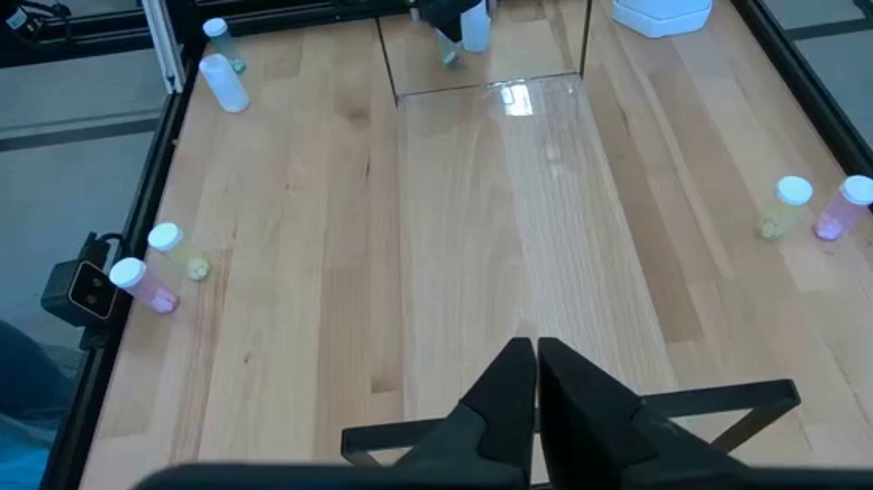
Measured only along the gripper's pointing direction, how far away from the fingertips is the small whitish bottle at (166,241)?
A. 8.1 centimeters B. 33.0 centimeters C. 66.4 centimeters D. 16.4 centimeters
B.
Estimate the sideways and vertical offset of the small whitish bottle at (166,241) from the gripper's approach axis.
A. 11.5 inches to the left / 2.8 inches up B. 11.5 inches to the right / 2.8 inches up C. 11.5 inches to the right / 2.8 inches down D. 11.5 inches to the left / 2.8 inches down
D.
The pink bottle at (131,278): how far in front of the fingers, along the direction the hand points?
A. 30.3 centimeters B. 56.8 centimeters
A.
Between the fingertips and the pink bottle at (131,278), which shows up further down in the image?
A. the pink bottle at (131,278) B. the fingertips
B.
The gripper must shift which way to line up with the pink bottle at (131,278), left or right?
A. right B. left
B.
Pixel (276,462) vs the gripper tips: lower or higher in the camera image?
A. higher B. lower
B.
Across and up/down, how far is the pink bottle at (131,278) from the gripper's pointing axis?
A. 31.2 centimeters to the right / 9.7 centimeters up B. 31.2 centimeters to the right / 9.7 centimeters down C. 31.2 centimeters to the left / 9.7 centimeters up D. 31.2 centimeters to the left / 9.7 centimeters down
D.
